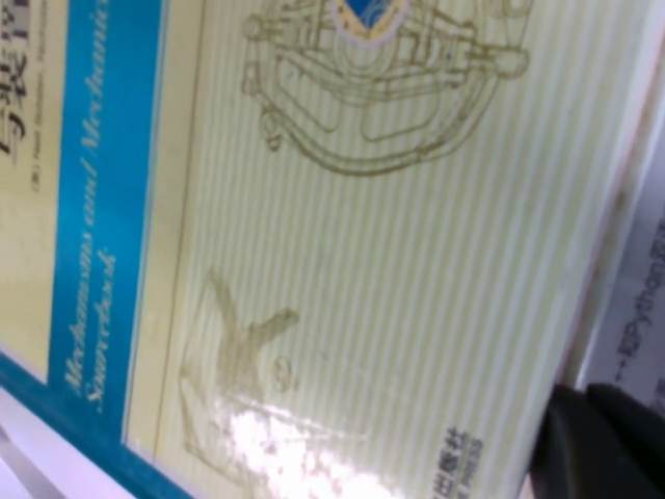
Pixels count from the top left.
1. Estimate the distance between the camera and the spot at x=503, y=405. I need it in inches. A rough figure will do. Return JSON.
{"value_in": 5}
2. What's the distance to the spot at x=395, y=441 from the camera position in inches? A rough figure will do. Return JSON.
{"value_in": 5}
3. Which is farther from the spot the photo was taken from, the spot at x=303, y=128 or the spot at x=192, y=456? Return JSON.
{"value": "spot at x=192, y=456"}
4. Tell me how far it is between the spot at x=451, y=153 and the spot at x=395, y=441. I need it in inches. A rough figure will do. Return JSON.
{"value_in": 2}
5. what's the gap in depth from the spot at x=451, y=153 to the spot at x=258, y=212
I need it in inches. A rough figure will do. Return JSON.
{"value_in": 1}
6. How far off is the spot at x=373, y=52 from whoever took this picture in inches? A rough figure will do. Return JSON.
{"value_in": 5}
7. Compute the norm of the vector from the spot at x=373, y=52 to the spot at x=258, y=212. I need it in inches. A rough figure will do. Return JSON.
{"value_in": 2}
